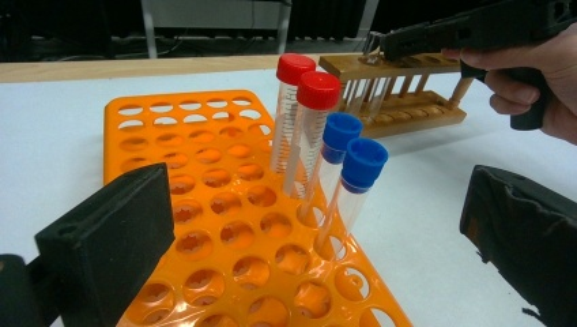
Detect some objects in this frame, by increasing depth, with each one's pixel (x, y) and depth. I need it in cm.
glass test tube: [364, 161], 11.3 cm
glass test tube: [340, 127], 12.8 cm
glass test tube: [317, 93], 13.8 cm
orange tube rack: [240, 254], 14.9 cm
glass test tube: [290, 66], 15.6 cm
wooden test tube rack: [389, 98], 39.3 cm

